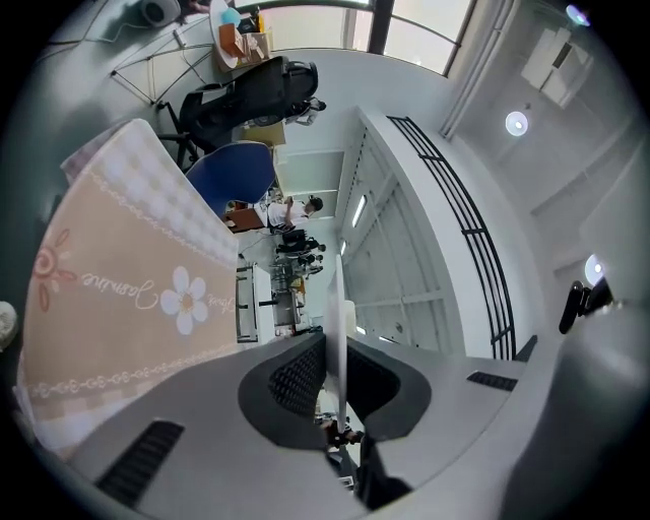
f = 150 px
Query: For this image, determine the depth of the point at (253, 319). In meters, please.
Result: 1.18 m.
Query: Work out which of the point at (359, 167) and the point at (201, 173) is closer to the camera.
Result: The point at (201, 173).
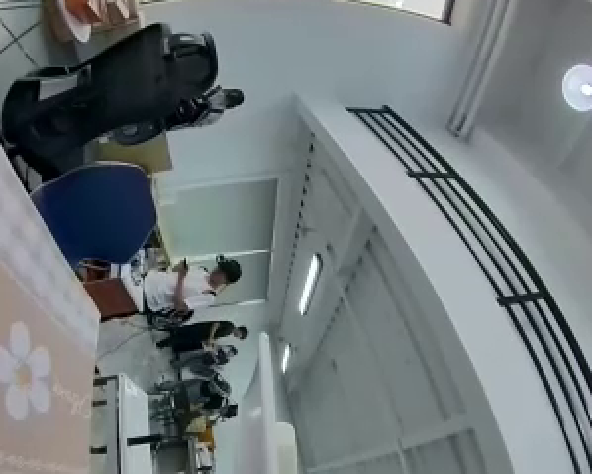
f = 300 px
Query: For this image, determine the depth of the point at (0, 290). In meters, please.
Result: 0.35 m.
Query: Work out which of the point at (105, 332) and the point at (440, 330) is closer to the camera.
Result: The point at (440, 330).
